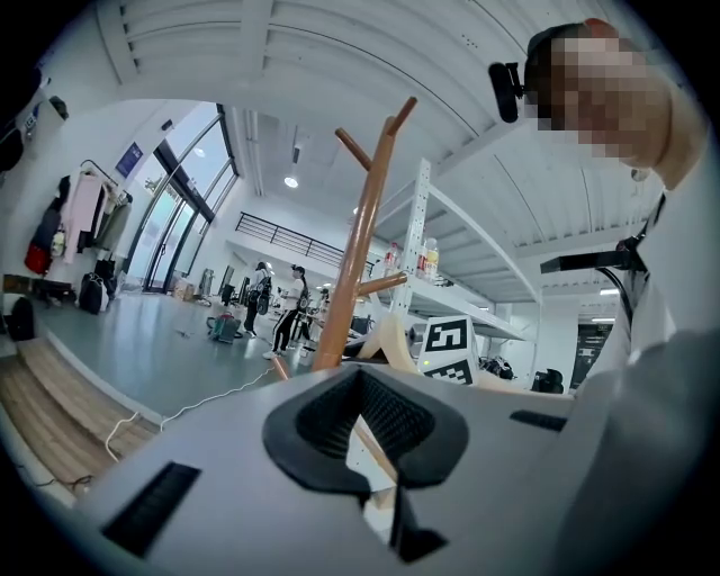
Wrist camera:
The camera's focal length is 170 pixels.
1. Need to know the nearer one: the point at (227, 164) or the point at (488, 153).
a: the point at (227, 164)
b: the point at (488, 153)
b: the point at (488, 153)
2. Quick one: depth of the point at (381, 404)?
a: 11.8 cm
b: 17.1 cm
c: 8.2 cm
c: 8.2 cm
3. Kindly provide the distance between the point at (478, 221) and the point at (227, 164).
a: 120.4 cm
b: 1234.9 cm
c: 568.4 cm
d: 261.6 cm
c: 568.4 cm
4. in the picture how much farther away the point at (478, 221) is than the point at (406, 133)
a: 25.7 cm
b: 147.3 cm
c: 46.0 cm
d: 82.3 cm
d: 82.3 cm
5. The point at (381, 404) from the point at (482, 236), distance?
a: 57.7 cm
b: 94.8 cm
b: 94.8 cm
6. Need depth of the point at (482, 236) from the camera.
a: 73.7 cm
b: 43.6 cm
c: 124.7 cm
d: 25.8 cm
a: 73.7 cm
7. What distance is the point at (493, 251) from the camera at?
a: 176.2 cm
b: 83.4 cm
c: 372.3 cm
b: 83.4 cm
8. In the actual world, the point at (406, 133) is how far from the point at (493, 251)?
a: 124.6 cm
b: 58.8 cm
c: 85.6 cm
a: 124.6 cm
